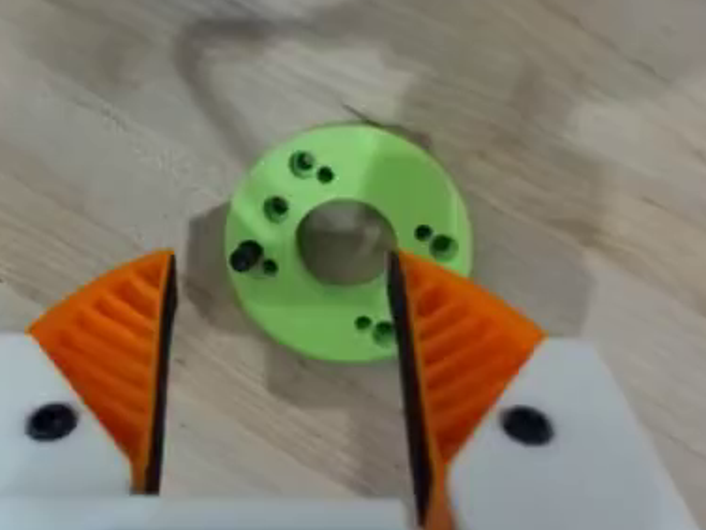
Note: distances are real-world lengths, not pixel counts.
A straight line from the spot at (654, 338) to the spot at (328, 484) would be 5.6 inches long.
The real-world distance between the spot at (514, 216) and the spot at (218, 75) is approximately 4.9 inches.
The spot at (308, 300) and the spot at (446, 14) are 4.5 inches apart.
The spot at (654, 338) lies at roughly 10.8 inches from the camera.
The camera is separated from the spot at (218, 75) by 10.0 inches.
